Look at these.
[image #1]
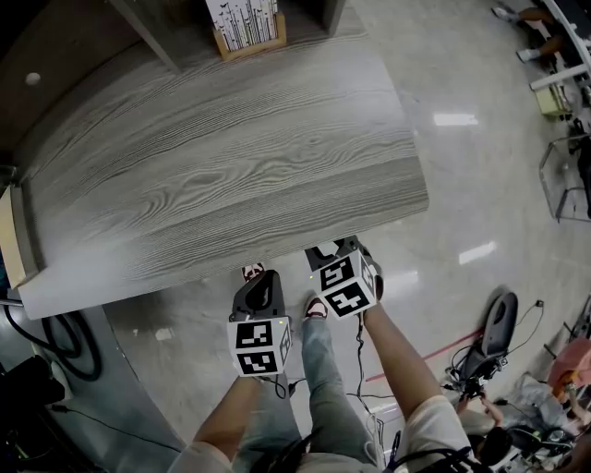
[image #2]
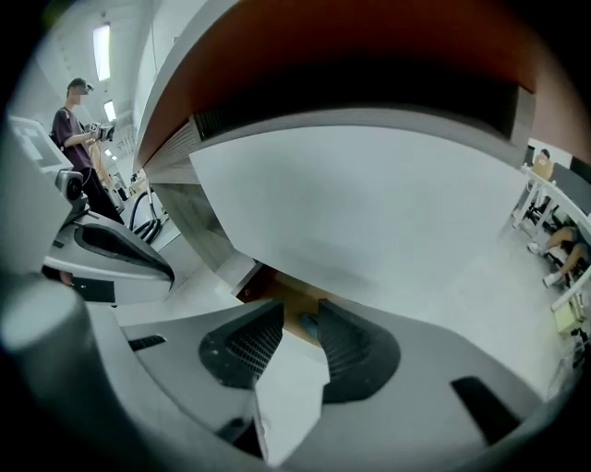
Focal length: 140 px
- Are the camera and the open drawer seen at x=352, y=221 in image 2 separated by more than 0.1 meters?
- no
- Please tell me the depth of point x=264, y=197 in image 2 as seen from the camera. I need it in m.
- 0.080 meters
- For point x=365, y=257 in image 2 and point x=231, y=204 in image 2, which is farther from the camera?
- point x=231, y=204 in image 2
